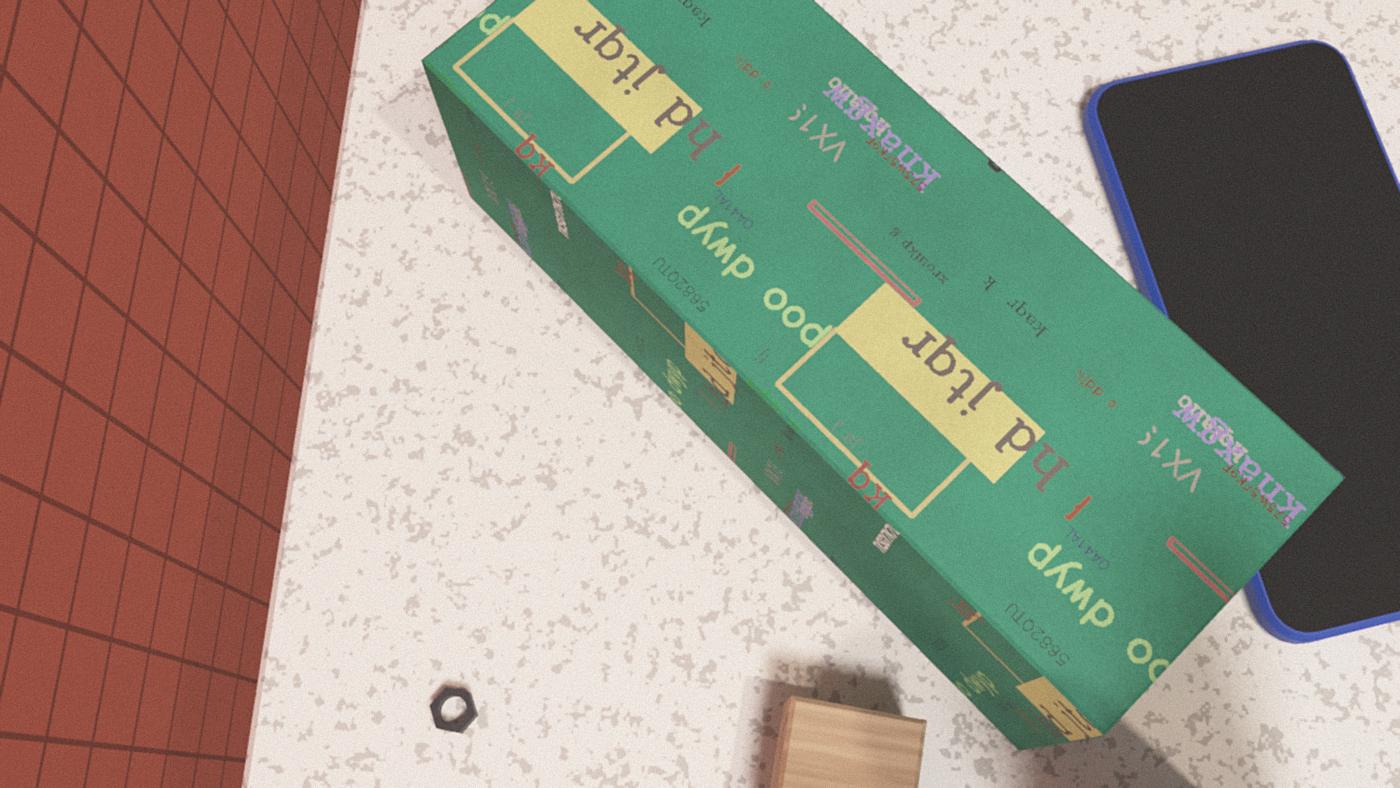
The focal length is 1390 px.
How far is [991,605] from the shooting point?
10.48 inches

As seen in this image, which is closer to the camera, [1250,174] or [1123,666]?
[1123,666]

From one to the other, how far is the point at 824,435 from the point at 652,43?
3.70 inches

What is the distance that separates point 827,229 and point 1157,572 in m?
0.094

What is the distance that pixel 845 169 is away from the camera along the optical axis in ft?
0.958

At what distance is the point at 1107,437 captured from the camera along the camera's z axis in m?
0.276

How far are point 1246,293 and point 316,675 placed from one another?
0.816ft

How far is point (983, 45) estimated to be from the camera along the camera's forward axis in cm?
38.1

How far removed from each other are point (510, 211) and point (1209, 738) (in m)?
0.209

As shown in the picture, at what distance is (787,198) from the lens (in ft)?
0.952

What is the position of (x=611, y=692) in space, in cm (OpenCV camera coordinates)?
(-2.1, 7.1, 33.1)

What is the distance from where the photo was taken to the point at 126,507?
56.7 centimetres

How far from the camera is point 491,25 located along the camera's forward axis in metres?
0.301

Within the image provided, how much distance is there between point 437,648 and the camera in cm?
33.4

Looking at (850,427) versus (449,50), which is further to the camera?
(449,50)

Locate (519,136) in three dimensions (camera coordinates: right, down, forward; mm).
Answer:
(-38, -54, 294)

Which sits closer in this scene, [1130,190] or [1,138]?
[1130,190]

